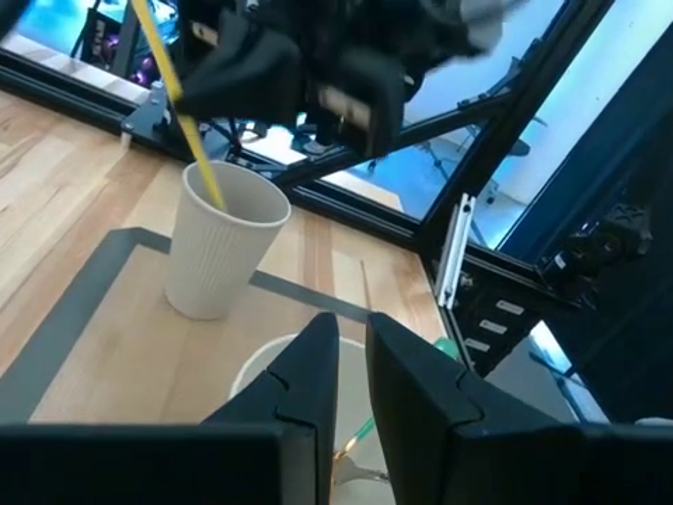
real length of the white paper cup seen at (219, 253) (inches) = 5
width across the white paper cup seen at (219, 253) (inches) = 3
